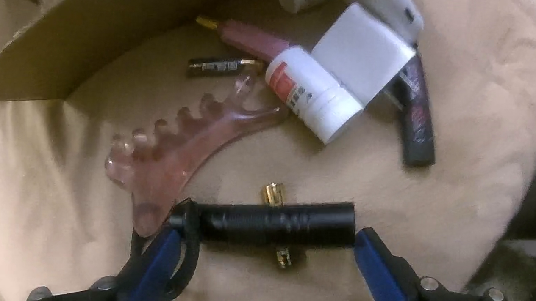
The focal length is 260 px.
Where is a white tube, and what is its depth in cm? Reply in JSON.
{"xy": [312, 95], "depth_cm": 11.1}
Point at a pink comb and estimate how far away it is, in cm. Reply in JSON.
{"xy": [185, 146], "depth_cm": 12.9}
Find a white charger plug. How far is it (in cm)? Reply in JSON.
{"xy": [363, 57], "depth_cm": 10.9}
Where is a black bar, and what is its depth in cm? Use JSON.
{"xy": [416, 120], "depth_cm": 12.0}
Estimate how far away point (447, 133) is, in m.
0.13
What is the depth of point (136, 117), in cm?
13.0
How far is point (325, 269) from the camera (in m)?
0.12
